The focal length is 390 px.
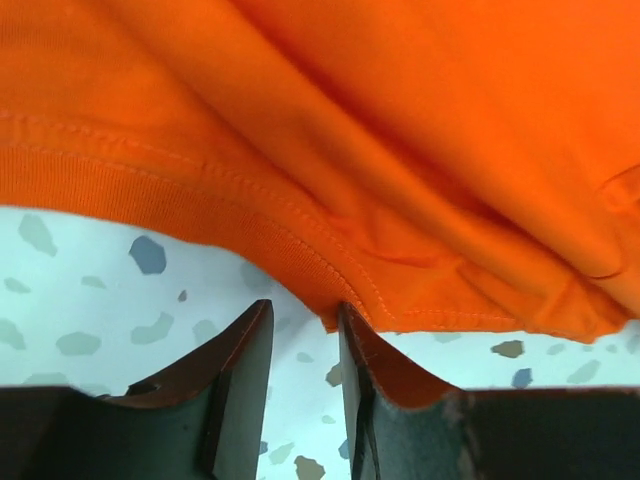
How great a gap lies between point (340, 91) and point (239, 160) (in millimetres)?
40

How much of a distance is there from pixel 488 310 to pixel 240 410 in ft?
0.403

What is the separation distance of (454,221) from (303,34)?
0.077 meters

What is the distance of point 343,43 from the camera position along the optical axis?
0.357 ft

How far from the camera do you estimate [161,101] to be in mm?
119

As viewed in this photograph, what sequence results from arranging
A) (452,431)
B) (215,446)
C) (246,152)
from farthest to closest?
(246,152) → (215,446) → (452,431)

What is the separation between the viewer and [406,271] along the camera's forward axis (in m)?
0.154

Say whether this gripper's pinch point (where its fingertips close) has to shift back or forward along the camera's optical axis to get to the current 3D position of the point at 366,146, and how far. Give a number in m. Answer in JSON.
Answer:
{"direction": "back", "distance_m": 0.029}

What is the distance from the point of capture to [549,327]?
6.68 inches

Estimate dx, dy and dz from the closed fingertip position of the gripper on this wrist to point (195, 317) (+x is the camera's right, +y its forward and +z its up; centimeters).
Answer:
(-4.5, 0.8, -0.5)

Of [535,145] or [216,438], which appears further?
[535,145]

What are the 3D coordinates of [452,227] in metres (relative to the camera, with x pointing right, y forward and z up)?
(0.044, 0.137, 0.006)

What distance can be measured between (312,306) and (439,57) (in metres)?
0.098

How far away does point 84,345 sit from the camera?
5.99 inches

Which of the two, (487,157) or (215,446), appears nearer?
(215,446)

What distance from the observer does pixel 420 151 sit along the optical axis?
0.410 feet

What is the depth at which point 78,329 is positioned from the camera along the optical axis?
14.9cm

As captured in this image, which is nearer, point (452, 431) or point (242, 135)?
point (452, 431)

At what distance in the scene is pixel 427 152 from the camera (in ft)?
0.407

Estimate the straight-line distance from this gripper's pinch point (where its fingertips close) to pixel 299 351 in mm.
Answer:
35

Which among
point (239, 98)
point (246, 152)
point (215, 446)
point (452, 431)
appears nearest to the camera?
point (452, 431)

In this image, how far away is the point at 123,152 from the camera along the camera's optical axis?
11.9cm

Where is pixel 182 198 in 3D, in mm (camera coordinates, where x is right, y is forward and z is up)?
(-48, 129, 15)

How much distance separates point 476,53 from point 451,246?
66 millimetres

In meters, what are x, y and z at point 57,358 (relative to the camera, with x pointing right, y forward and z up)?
(-0.106, 0.152, -0.046)

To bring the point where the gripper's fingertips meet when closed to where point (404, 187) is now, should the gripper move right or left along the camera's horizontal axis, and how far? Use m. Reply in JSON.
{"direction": "right", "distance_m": 0.034}

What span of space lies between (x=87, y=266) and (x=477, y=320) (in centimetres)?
15.7
